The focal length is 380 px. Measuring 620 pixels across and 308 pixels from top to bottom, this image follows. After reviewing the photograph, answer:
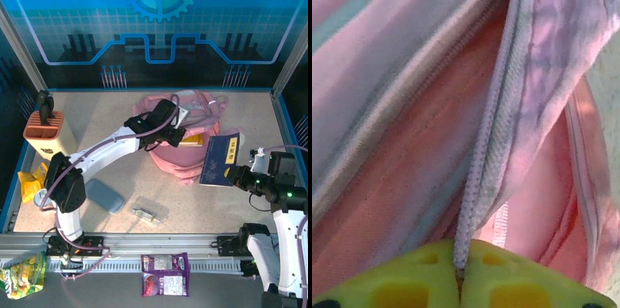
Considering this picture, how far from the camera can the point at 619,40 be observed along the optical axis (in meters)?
0.345

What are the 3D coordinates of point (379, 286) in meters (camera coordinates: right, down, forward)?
(-0.016, 0.024, 0.071)

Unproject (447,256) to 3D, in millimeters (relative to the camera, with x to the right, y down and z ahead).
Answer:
(-4, 22, 82)

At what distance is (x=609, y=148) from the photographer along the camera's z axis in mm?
318

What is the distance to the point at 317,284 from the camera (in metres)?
0.172

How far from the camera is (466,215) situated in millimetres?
88

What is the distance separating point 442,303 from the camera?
0.213ft

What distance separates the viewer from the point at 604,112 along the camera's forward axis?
1.068 ft

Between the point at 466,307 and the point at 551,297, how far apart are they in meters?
0.015

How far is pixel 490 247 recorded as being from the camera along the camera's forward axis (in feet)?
0.283

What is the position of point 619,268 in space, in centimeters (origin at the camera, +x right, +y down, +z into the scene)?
(11.6, 8.6, 29.7)

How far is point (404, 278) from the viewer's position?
73mm

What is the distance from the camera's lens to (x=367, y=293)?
0.068m
